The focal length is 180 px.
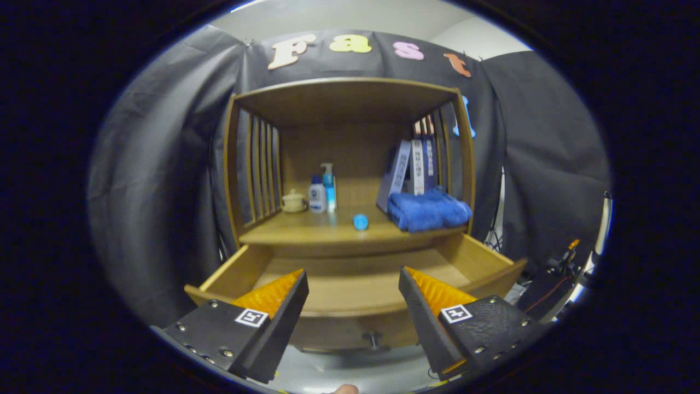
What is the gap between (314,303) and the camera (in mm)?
279

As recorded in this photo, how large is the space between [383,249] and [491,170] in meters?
0.867

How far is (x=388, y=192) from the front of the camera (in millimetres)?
549

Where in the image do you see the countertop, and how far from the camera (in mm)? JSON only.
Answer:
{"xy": [306, 232], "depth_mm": 382}

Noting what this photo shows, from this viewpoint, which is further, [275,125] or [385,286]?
[275,125]

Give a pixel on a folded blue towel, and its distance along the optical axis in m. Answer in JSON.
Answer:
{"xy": [429, 210], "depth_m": 0.344}

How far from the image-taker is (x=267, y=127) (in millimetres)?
534

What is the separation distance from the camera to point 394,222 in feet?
1.413

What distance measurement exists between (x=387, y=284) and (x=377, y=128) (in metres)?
0.625

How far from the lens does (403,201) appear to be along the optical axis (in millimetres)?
401

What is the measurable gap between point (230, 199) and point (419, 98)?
547mm

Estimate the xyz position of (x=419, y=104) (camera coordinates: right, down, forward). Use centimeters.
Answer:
(19.0, -33.8, 42.4)

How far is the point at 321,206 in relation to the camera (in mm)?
592

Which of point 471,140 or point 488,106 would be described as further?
point 488,106

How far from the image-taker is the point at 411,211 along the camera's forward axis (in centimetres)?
35.3

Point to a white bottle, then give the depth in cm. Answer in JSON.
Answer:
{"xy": [316, 195], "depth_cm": 58.6}

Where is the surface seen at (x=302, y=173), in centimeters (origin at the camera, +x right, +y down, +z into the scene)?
(-20.6, -13.7, 66.9)

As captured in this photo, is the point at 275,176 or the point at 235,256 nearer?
the point at 235,256

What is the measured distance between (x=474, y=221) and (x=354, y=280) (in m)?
0.878

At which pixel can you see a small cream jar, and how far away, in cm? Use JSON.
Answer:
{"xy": [293, 201], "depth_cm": 58.5}

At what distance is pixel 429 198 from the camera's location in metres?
0.435
